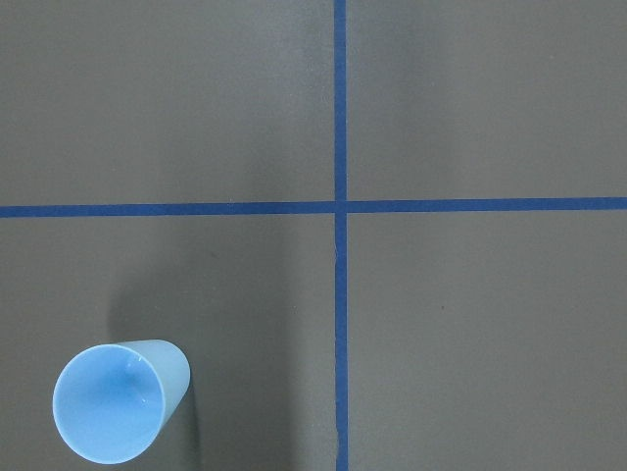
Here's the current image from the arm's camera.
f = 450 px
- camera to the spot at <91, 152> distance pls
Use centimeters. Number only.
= 39.3
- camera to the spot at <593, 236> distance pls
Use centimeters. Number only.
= 36.7
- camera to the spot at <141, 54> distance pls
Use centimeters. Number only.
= 39.5
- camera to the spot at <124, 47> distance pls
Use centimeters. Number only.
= 39.6
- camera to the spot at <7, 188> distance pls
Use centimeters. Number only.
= 39.6
